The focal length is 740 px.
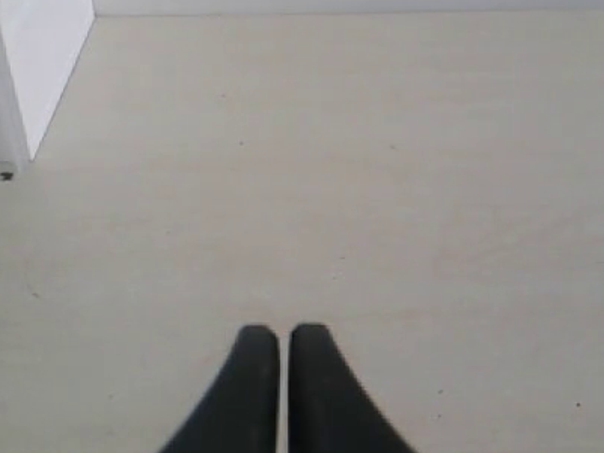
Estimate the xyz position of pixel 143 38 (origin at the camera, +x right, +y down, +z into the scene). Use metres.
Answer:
(-0.136, -0.162, 0.629)

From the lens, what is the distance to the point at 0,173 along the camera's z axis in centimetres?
46.8

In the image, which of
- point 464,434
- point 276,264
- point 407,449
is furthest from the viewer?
point 276,264

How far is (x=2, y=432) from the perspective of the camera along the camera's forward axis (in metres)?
0.32

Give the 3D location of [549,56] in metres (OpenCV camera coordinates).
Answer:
(0.201, -0.139, 0.601)

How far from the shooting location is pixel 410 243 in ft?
1.37

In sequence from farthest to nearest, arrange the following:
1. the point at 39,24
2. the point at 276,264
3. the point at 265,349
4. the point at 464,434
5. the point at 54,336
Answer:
the point at 39,24 → the point at 276,264 → the point at 54,336 → the point at 464,434 → the point at 265,349

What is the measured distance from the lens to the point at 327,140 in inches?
19.69

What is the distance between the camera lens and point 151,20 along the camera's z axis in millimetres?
657

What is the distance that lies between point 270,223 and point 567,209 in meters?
0.17

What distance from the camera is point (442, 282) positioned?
1.284 ft

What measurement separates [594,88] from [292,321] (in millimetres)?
332

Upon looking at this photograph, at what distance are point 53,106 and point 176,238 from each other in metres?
0.18

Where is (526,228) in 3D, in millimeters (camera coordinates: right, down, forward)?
(128, 1, 427)

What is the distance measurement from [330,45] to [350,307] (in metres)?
0.31

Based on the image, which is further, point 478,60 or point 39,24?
point 478,60

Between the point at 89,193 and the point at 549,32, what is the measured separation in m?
0.42

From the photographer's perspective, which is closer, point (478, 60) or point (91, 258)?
point (91, 258)

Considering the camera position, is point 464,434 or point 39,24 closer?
point 464,434

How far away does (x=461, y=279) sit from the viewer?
0.39 metres

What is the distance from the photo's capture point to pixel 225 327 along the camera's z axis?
0.37 metres

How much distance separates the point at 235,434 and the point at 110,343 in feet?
0.94

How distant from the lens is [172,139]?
19.74 inches
